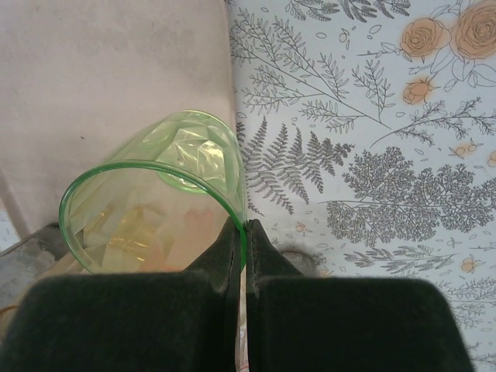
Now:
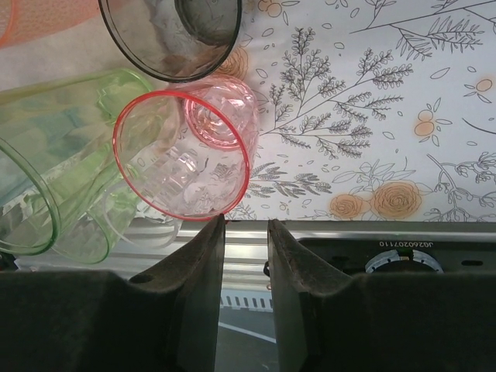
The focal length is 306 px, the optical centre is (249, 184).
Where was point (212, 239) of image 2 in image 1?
on the gripper
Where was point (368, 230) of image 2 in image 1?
out of view
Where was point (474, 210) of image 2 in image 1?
out of view
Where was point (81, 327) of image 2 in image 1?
on the gripper
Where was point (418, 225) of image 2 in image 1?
out of view
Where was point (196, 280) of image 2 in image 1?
on the gripper
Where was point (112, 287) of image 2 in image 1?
on the gripper
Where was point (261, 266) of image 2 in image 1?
out of view
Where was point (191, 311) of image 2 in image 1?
on the gripper
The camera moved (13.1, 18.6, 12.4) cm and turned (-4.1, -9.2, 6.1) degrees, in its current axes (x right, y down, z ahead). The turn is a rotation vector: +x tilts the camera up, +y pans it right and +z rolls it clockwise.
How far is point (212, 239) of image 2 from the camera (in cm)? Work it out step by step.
Same point in image 1: it moves with the camera, so can't triangulate
Estimated depth ≈ 11.0 cm
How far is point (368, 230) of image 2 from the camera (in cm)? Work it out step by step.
Same point in image 1: out of view, so can't triangulate
Estimated depth ≈ 28.1 cm
